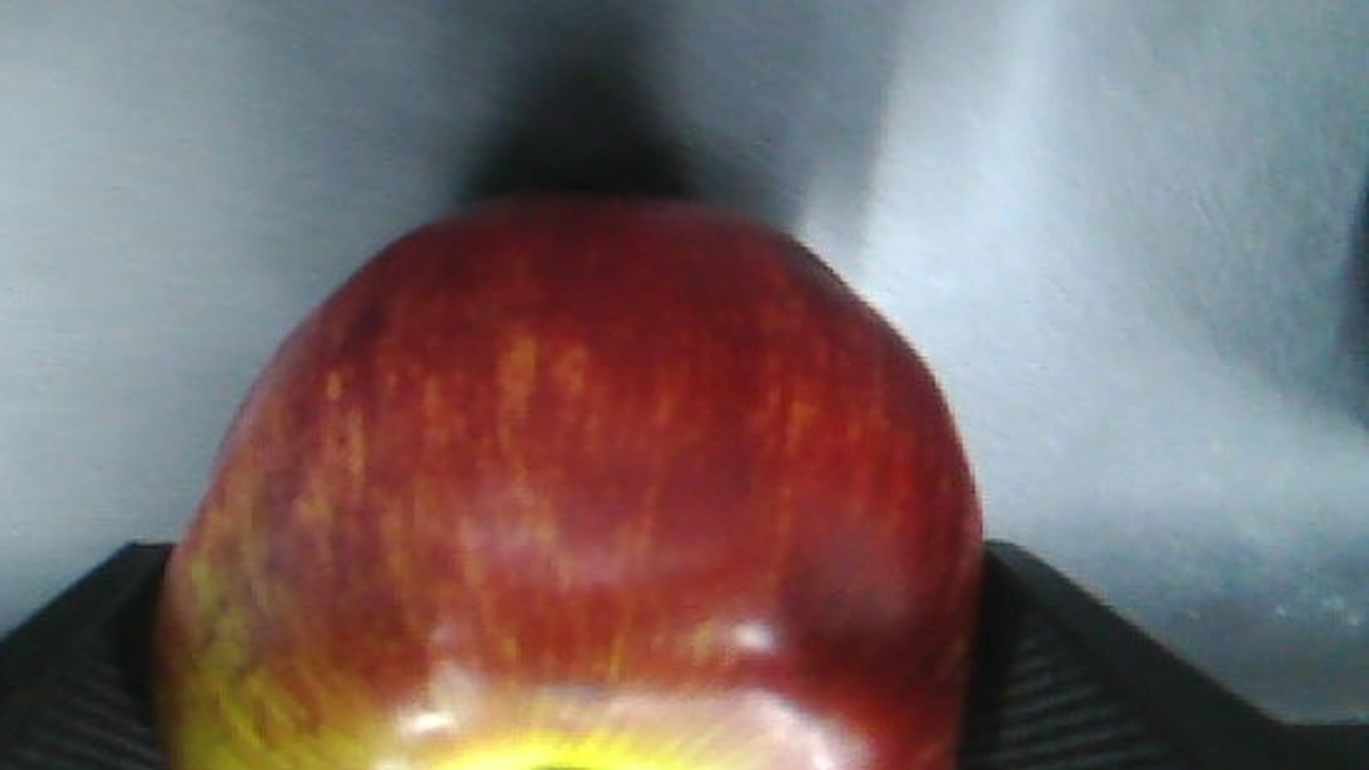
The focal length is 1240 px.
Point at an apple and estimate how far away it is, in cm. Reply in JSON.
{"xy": [567, 614], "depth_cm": 8.8}
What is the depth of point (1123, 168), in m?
0.158
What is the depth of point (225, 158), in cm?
16.4
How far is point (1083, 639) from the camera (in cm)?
9.8
